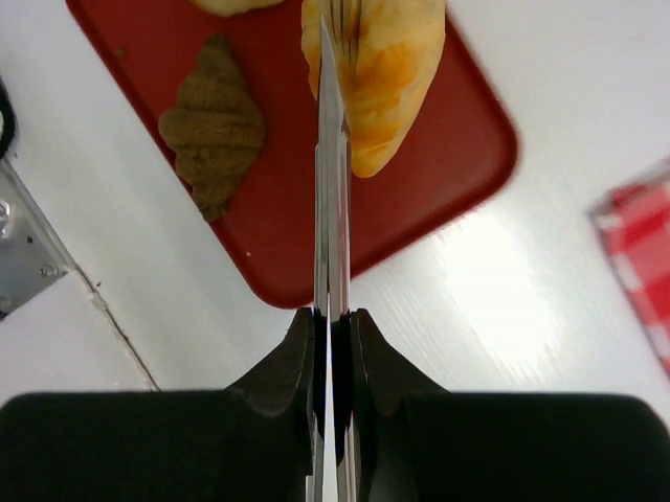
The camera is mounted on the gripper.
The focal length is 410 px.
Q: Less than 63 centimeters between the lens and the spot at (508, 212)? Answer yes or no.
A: yes
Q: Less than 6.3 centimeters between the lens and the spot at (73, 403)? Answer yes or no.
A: yes
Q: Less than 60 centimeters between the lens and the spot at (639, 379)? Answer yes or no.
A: yes
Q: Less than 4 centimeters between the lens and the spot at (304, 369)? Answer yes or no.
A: no
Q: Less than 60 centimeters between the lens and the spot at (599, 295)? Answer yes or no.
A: yes
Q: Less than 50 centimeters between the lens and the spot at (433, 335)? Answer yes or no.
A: yes
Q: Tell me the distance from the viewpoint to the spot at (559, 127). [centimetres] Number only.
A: 27.4
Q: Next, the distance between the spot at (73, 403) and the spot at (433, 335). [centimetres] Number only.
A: 30.0
